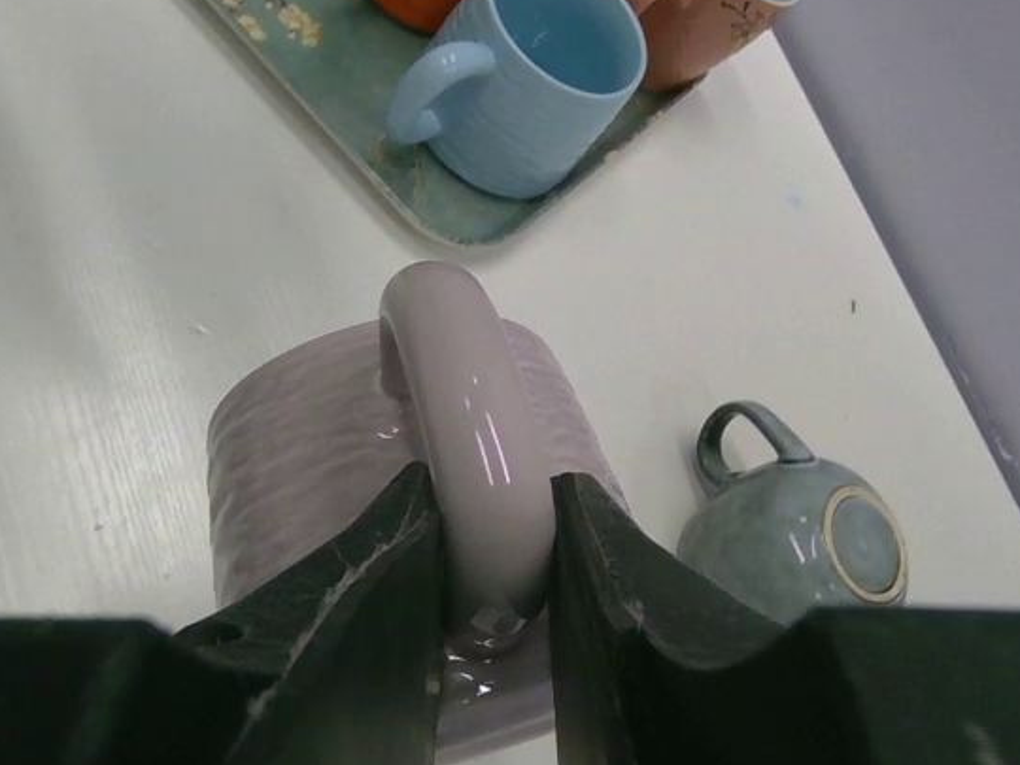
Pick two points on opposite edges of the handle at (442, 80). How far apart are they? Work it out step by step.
Real span ≈ 6.0 cm
Edge pixels: (390, 139), (475, 43)
Span in the image = √((475 − 390)² + (139 − 43)²) = 128 px
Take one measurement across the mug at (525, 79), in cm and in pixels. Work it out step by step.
Real span ≈ 9.0 cm
Edge pixels: (448, 21), (599, 135)
Span in the image = √((599 − 448)² + (135 − 21)²) = 189 px
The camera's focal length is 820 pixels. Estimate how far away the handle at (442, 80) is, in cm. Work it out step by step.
Distance = focal length × real span / span in the image = 820 × 6.0 / 128 = 38.4 cm
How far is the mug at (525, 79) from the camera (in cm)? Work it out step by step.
Distance = focal length × real span / span in the image = 820 × 9.0 / 189 = 39.0 cm
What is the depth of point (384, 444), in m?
0.15
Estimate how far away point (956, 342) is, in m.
0.60
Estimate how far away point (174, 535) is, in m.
0.31
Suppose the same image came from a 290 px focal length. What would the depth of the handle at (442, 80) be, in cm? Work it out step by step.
Distance = focal length × real span / span in the image = 290 × 6.0 / 128 = 13.6 cm
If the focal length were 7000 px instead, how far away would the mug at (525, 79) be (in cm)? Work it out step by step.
Distance = focal length × real span / span in the image = 7000 × 9.0 / 189 = 333.3 cm
